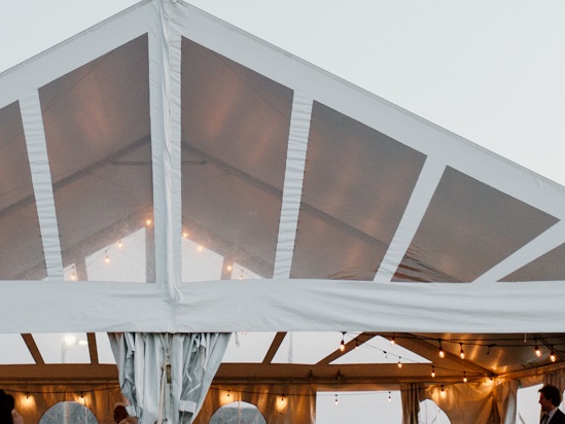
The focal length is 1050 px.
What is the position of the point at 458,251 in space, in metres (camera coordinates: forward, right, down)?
(8.25, 1.33, 0.29)

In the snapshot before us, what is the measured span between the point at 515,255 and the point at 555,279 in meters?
0.58

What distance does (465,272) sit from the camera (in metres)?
8.35

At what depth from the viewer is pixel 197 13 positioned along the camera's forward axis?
24.0 feet

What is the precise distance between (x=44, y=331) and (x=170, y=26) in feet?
7.45

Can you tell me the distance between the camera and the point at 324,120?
24.9 ft

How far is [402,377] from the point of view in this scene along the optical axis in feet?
47.3

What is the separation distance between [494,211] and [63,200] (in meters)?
3.35

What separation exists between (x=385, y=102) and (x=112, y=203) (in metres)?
2.53

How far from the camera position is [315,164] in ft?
26.7

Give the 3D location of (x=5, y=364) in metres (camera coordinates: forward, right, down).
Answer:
(13.70, -3.62, 2.00)

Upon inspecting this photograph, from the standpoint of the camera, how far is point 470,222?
7.94 m

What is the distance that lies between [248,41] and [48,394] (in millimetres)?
8251

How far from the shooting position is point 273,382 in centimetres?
1433

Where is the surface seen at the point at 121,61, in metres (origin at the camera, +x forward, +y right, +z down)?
(7.54, -1.17, -1.10)

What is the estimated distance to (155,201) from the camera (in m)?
7.21

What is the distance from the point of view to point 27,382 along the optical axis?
14.0 meters

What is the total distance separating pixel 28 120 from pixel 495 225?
135 inches
